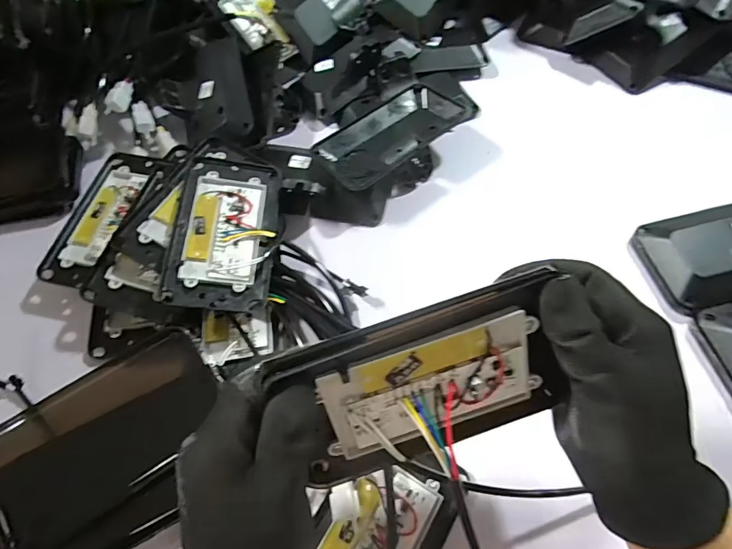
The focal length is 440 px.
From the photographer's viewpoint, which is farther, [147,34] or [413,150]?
[147,34]

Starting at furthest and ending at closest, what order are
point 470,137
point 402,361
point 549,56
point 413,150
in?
point 549,56 > point 470,137 > point 413,150 > point 402,361

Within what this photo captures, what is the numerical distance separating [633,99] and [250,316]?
49.7cm

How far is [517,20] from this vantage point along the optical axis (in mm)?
589

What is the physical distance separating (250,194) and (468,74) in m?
0.324

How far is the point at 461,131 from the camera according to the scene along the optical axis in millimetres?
507

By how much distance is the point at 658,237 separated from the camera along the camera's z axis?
403mm

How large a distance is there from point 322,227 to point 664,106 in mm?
420

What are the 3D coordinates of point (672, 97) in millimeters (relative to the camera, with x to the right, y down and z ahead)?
(356, -206, 514)

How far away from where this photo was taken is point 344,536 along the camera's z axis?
1.047ft

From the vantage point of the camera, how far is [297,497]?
0.201m

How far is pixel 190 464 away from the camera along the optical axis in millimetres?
202

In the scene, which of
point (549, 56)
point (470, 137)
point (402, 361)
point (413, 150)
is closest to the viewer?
point (402, 361)

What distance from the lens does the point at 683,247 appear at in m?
0.395

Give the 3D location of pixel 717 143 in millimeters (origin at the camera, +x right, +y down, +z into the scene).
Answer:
(386, -144, 485)

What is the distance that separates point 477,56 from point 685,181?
0.271 m

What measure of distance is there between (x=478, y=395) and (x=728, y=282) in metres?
0.306

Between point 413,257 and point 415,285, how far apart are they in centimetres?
3.0

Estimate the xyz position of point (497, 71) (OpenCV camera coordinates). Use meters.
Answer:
(0.166, -0.255, 0.556)

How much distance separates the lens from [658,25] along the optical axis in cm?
51.3

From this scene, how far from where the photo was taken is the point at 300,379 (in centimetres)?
20.3

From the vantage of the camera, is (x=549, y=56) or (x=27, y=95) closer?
(x=27, y=95)
